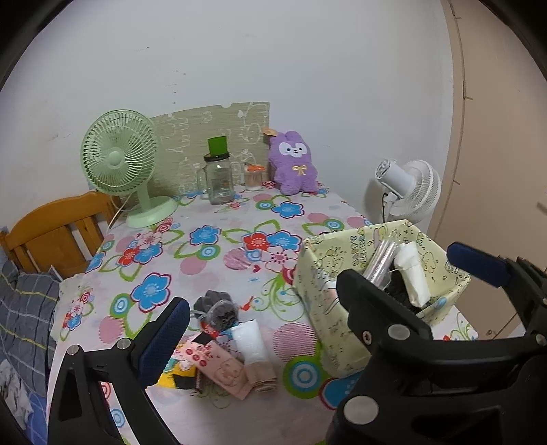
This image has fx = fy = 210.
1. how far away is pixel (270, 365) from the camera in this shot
20.5 cm.
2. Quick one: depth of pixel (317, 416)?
16.3 cm.
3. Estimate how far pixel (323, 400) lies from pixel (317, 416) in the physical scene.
2.1 cm.
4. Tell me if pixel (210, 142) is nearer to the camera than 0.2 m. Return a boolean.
False
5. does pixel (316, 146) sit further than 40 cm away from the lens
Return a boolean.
True
